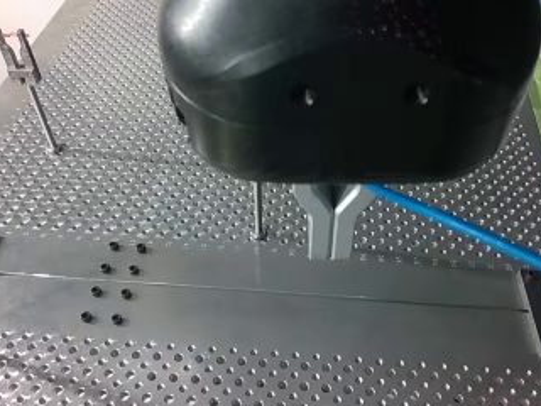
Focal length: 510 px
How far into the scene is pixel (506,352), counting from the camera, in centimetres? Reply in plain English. Roughly 48.9 centimeters.
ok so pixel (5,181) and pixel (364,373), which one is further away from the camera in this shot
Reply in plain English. I'd go with pixel (5,181).
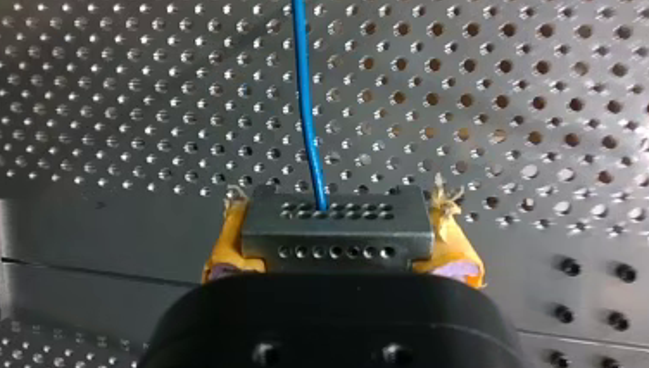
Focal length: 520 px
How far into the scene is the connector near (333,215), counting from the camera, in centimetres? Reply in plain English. Roughly 12.2 centimeters.
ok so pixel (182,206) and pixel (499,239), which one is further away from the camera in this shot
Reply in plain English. I'd go with pixel (182,206).
